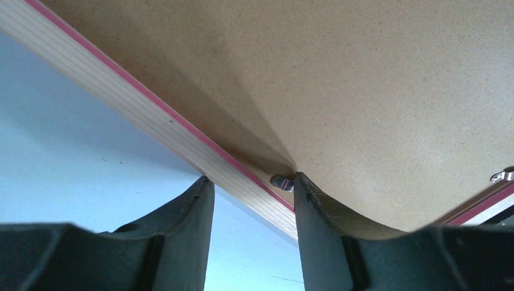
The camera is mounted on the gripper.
Horizontally, the rail at (151, 117) is offset from the gripper to the left.
With respect to the fingers, the board at (376, 90) is located on the right.
Only counting the approach direction, the board at (376, 90) is forward of the fingertip plane by 2.8 centimeters.
